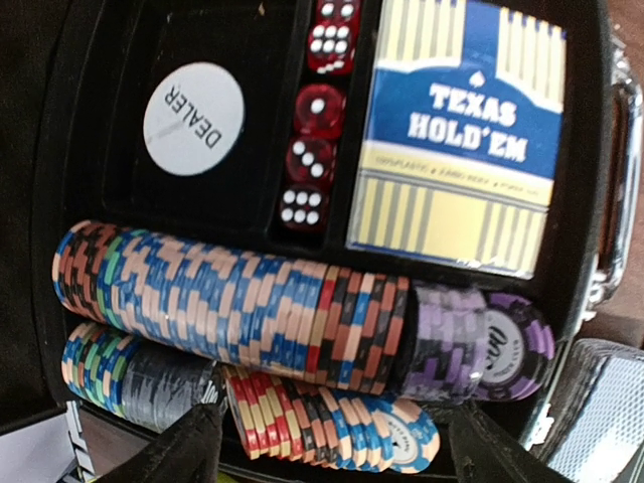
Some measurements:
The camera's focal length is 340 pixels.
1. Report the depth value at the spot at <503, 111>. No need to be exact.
92 mm
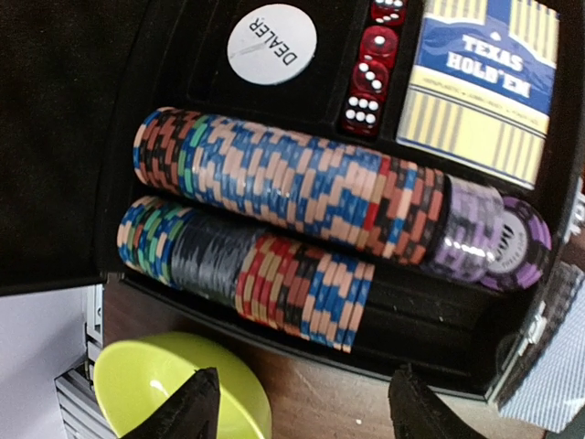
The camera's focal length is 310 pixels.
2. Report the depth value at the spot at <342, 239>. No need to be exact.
114 mm
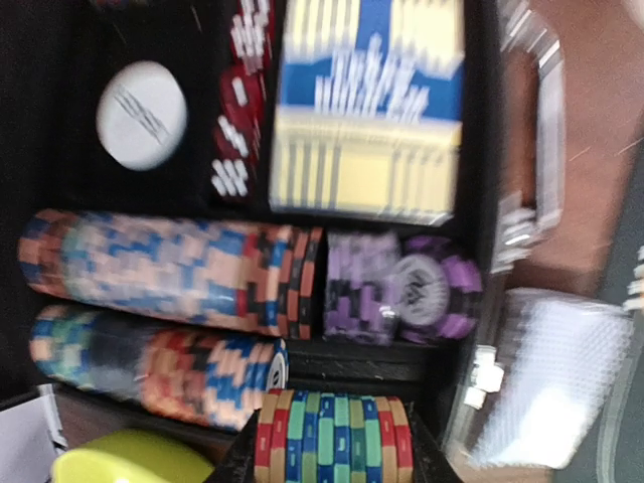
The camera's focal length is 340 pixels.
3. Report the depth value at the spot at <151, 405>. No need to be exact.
112 mm
